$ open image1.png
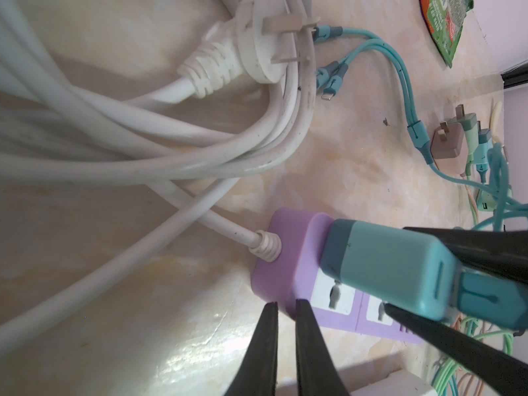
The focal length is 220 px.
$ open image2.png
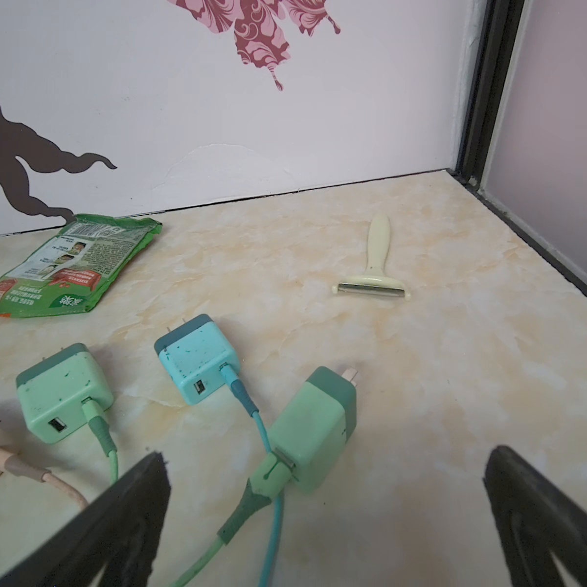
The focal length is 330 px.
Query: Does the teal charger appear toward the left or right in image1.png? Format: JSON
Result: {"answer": "right"}
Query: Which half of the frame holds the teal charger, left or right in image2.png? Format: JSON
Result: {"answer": "left"}
